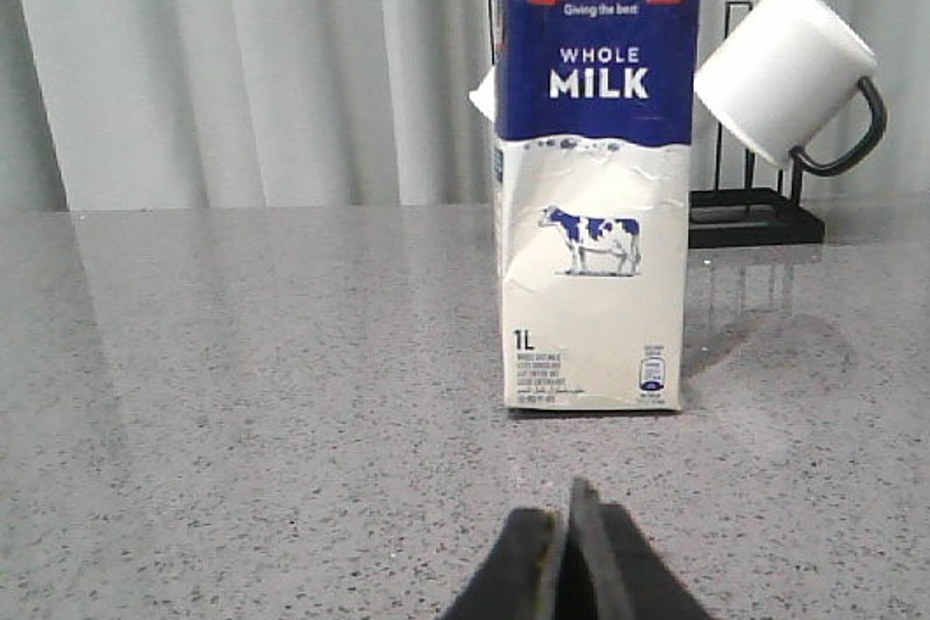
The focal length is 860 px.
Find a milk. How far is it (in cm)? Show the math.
Position in the image: (598, 62)
Endpoints: (497, 193), (687, 197)
Span in pixels = √((687 − 497)² + (197 − 193)²) = 190 px
True span ≈ 7.1 cm
Distance = focal length × true span ÷ span in pixels = 860 × 7.1 ÷ 190 = 32.1 cm
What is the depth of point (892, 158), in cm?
75.2
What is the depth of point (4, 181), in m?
0.749
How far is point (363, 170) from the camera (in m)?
0.759
